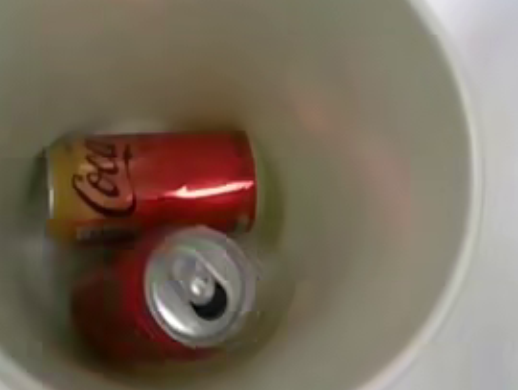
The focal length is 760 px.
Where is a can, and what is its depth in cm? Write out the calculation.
Position in the image: (89, 189)
Edges: (49, 190), (258, 183)
Apparent size = sqrt((258 - 49)^2 + (190 - 183)^2) = 209 px
Physical size: about 12.0 cm
Distance = focal length * physical size / apparent size = 760 * 12.0 / 209 = 43.6 cm
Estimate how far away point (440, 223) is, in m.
0.30
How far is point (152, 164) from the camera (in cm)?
43.7
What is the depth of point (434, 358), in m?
0.51
